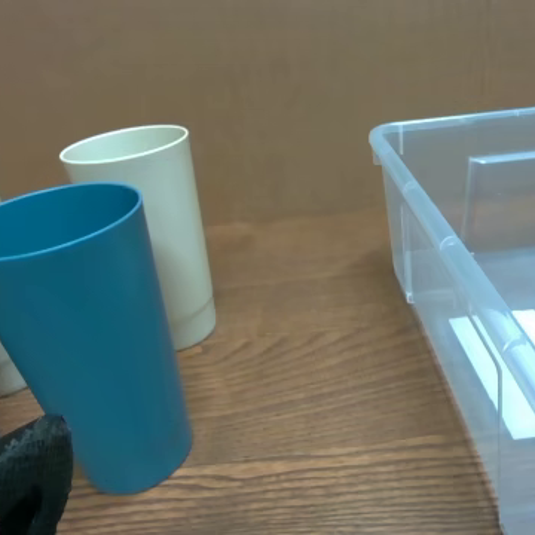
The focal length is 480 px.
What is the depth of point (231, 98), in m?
0.545
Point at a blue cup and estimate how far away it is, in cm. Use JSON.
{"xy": [48, 253], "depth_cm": 19.9}
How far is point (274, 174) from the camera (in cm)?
59.4
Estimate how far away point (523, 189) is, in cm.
44.6
